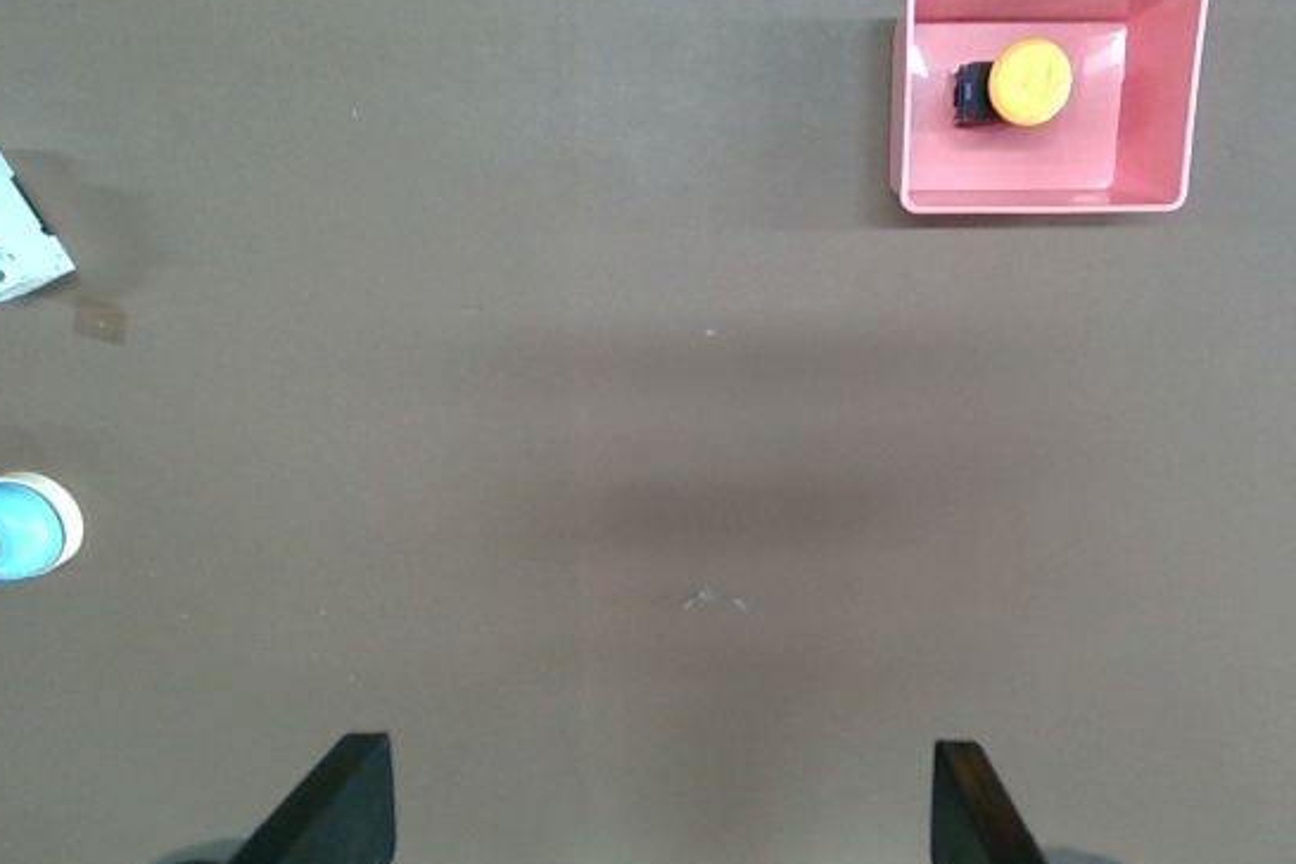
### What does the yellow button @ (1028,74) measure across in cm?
4.0

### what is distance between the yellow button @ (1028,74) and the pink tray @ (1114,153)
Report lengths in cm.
11.5

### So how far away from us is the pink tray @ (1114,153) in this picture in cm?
51.6

